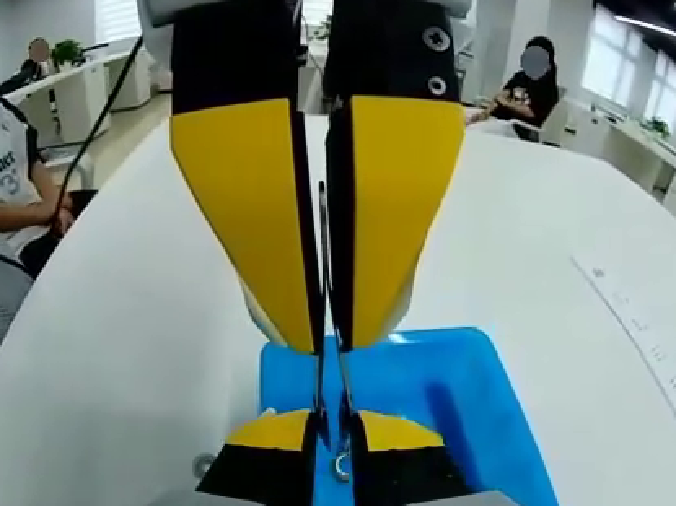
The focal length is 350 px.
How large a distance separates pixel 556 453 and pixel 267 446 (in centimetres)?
19.7

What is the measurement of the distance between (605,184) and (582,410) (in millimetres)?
647

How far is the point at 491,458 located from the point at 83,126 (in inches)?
145.31

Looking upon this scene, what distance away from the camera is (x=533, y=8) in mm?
2775

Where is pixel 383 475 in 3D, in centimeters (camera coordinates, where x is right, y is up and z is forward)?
(1.0, -5.1, 6.7)

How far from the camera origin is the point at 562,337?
0.24m

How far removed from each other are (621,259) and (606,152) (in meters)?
2.73

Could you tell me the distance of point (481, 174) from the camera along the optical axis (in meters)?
0.49

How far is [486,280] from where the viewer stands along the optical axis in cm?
29.4

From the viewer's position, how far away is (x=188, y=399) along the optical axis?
179 millimetres

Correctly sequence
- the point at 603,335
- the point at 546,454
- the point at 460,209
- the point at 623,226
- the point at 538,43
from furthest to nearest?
the point at 538,43, the point at 623,226, the point at 460,209, the point at 603,335, the point at 546,454

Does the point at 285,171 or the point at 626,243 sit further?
the point at 626,243

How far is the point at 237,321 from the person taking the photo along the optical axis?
0.23 metres

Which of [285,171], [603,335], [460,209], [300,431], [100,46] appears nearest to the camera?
[285,171]

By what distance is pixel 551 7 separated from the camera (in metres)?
2.62

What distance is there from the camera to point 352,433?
0.09 metres

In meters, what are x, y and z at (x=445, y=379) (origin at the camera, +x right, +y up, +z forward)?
(0.066, -0.078, 0.194)

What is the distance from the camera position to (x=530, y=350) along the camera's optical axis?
23.2cm

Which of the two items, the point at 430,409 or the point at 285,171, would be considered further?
the point at 430,409

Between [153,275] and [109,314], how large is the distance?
5.2 centimetres

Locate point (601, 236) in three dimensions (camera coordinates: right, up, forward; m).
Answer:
(0.383, 0.025, 0.394)

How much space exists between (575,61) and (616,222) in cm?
428.6
